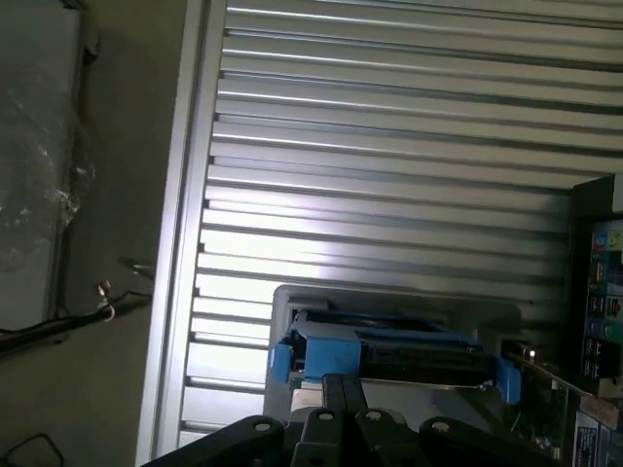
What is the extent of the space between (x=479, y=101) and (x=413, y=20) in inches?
3.78

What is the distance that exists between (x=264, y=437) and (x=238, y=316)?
25.0 cm

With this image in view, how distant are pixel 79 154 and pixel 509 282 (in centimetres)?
119.9

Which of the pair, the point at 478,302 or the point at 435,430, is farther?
the point at 478,302

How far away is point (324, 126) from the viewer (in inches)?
13.63

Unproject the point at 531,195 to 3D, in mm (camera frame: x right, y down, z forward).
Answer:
(196, -38, 338)

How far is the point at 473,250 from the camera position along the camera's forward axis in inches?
13.28

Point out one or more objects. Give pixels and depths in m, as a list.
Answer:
- disk [389,352]: 0.183 m

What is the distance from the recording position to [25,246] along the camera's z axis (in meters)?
1.054

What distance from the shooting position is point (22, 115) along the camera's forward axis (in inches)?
40.80

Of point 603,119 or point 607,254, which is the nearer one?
point 607,254

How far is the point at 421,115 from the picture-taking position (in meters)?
0.343

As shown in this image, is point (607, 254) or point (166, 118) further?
point (166, 118)

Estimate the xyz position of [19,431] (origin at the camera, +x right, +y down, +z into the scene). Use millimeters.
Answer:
(-901, 600, 1175)

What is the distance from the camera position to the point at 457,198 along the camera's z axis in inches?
13.36

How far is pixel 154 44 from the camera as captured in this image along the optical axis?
4.002 ft

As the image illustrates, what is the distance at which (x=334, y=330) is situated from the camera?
0.663 feet

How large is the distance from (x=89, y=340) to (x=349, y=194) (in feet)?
3.818
